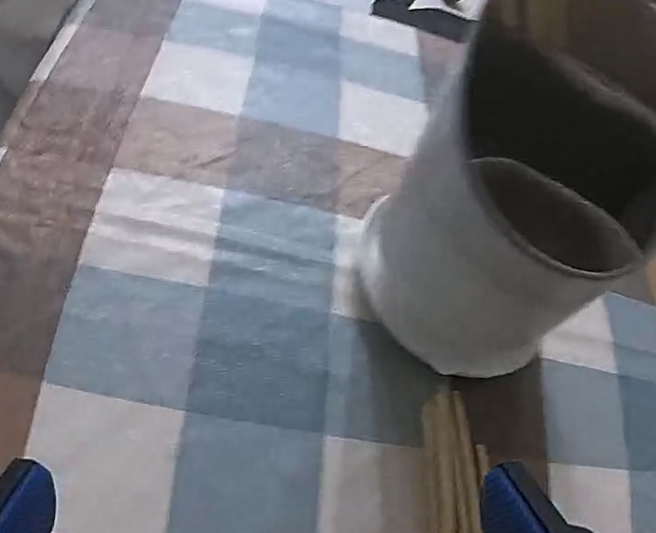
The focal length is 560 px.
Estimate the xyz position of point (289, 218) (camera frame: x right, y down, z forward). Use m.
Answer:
(-0.020, -0.026, 0.302)

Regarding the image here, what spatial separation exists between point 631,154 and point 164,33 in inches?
11.99

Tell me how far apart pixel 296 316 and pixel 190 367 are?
5.8 cm

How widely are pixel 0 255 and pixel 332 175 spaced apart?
0.19 meters

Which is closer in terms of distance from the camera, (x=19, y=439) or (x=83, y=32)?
(x=19, y=439)

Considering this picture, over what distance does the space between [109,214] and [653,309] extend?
37.1 centimetres

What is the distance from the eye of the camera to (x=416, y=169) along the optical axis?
233 mm

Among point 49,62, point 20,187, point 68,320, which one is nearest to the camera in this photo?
point 68,320

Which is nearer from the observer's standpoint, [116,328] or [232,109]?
[116,328]

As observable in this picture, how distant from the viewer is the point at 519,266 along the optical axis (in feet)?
0.66

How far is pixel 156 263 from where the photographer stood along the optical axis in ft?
0.86

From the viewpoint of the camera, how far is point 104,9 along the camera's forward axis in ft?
1.18

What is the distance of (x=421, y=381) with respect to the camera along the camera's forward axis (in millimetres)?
273

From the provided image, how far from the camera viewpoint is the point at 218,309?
26.0 cm

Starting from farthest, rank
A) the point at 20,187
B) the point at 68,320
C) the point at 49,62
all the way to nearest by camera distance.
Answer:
1. the point at 49,62
2. the point at 20,187
3. the point at 68,320

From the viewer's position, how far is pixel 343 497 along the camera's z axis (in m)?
0.23

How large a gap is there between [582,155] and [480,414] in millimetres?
137

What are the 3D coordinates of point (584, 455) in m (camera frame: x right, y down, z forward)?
(0.147, 0.102, 0.282)

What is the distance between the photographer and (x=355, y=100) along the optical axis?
1.232 feet

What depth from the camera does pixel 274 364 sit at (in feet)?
0.83

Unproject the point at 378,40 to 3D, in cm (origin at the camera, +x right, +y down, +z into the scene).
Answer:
(4.3, -18.2, 42.9)

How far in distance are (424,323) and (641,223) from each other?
10.8 cm

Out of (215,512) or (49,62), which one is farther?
(49,62)
